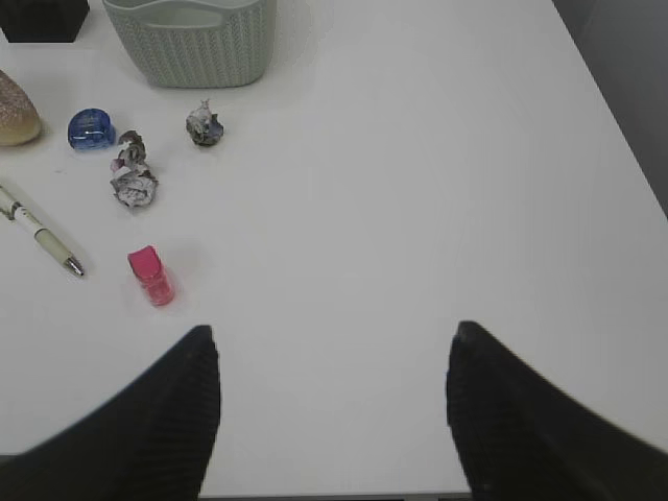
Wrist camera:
the move, not forward, that aims the claw at the pale sage-green perforated plastic basket at <193, 43>?
Answer:
left by 12 cm, up by 3 cm
From the wrist camera view, is the cream-barrelled pen at <41, 235> on the gripper's left side?
Answer:
yes
How far ahead along the tool axis is the blue pencil sharpener at <92, 127> from the TCP?
Answer:
roughly 36 cm
Distance from the jaw tips to the pink pencil sharpener at <151, 276> along the approach axis?
Answer:
roughly 21 cm
What's the horizontal offset of the pink pencil sharpener at <151, 276> from the tool tip in this view?
Answer:
left by 12 cm
hmm, the blue pencil sharpener at <92, 127>... left of my hand or right?
Answer:
left
How far must I push the gripper forward so the fingertips line up with the pale sage-green perforated plastic basket at <193, 43>?
Answer:
roughly 40 cm
